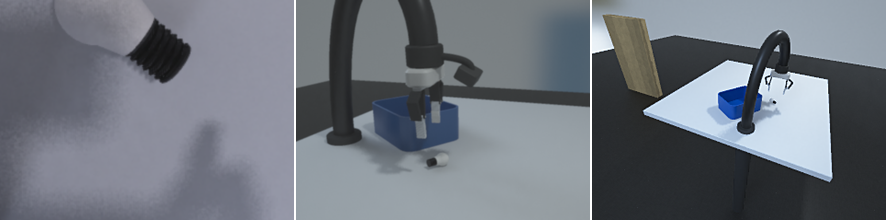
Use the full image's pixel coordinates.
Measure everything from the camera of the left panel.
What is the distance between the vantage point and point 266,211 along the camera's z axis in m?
0.236

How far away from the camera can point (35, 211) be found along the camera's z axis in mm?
240

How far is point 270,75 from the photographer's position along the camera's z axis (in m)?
0.205

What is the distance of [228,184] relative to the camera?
0.754ft

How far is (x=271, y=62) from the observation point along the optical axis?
202mm

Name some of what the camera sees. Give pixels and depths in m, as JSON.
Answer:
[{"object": "bulb", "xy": [117, 19], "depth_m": 0.169}]
